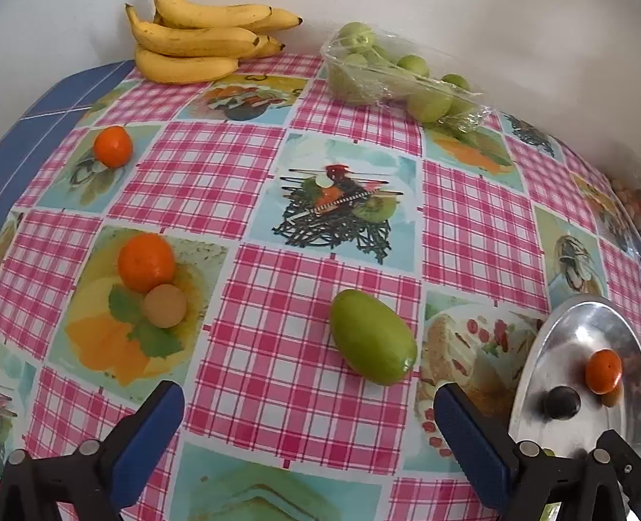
Input: Can you tell how far the point at (73, 366) is from the camera? [cm] Digits only.
Output: 14.1
Input: What's the distance to the green oval fruit at (372, 336) from the camera position? [cm] Digits only.
Output: 14.1
Input: Which one's nearer, the point at (374, 88) or the point at (353, 450)?
Output: point at (353, 450)
Input: Checking: how far is the small tan fruit at (164, 306) from my camera right now? [cm] Digits only.
Output: 15.1
Input: What's the depth to the point at (231, 445)? [cm] Digits only.
Output: 13.4
Input: How far does the camera sit from the point at (457, 342)? [cm] Digits only.
Output: 17.5
Input: is the point at (123, 348) behind the point at (388, 65) depth-wise
Output: No.
